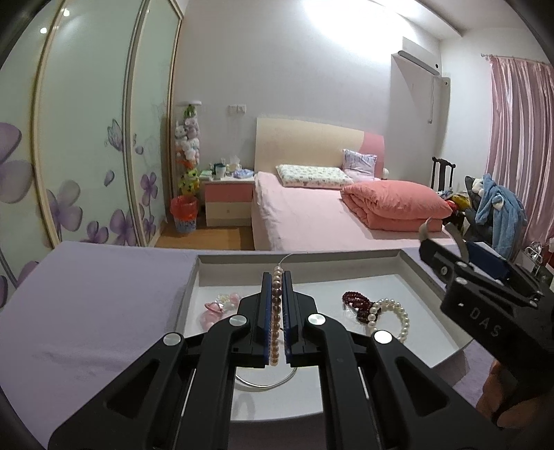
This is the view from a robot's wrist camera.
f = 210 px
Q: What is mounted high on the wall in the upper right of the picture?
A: It is a white wall-mounted air conditioner.
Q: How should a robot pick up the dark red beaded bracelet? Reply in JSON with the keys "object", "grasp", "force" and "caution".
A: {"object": "dark red beaded bracelet", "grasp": "pinch a few beads on one side of the loop from above", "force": "gentle", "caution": "lift slowly so the string does not snap or catch on the bracelet beside it"}
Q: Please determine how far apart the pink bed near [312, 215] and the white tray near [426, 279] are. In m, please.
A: About 1.03 meters.
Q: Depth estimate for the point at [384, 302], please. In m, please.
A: About 0.24 meters.
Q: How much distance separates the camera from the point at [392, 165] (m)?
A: About 2.34 meters.
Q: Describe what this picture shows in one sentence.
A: A black gripper reaches over a white tray holding beaded jewelry on a grey surface, in a bedroom with a pink bed and a flower-patterned wardrobe.
